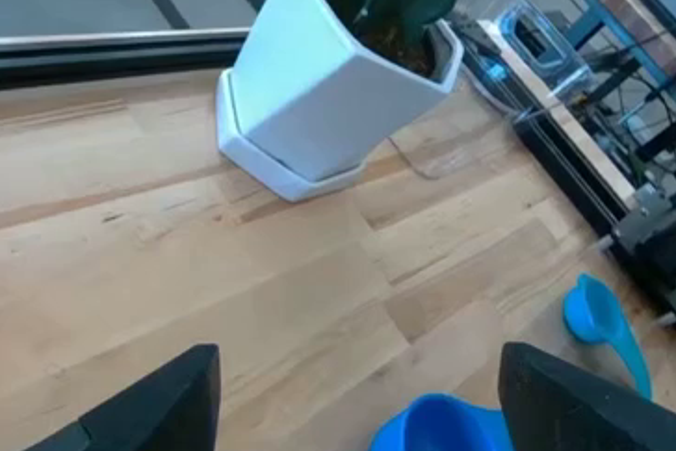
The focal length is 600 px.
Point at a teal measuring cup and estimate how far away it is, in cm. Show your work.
Pixel: (598, 318)
Edges: (569, 289), (649, 369)
Size in the image = sqrt((649 - 569)^2 + (369 - 289)^2) = 113 px
True size: about 10.5 cm
Distance from the camera = focal length * true size / size in the image = 600 * 10.5 / 113 = 55.8 cm
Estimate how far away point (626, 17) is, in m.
1.537
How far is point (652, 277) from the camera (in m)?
0.673
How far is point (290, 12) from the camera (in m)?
0.371
